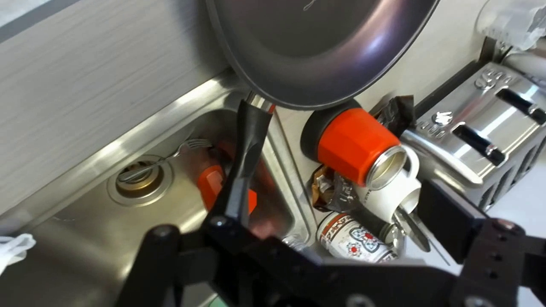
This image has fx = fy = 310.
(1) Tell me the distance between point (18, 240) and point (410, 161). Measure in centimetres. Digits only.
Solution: 53.5
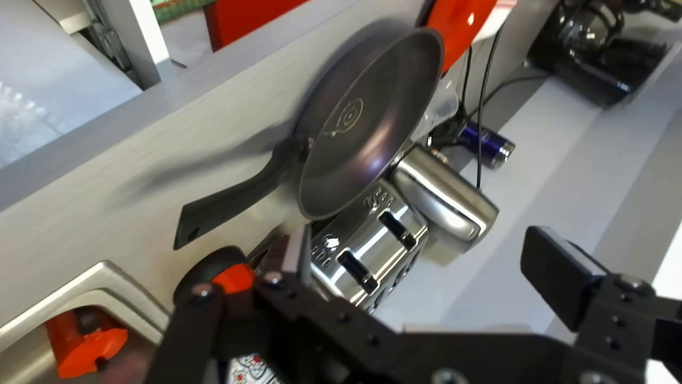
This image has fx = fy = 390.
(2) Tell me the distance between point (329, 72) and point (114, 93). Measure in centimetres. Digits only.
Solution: 22.7
